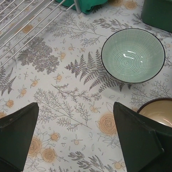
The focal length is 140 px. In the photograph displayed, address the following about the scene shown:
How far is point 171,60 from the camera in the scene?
31.1cm

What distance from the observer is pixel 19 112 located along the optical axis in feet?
0.348

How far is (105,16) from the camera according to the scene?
36.3 cm

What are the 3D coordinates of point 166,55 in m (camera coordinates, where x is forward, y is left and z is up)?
(0.315, -0.174, 0.066)

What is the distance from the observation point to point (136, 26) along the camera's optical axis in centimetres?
34.5

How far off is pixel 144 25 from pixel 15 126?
35.6 centimetres

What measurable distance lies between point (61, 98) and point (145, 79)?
176mm

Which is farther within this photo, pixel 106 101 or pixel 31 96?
pixel 31 96

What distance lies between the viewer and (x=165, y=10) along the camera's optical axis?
0.913ft

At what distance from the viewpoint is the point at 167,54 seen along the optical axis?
1.037 feet

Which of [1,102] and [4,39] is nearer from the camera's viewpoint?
[4,39]

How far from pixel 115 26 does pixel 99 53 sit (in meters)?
0.082

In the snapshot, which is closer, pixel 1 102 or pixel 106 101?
pixel 106 101

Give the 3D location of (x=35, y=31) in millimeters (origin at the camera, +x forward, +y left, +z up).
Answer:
(378, 138, 148)

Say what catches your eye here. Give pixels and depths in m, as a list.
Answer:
- pale green bowl [133, 55]: 0.306 m

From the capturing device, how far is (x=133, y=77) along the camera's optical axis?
0.947 feet

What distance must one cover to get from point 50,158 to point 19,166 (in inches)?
8.19

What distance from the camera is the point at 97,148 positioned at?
0.912ft
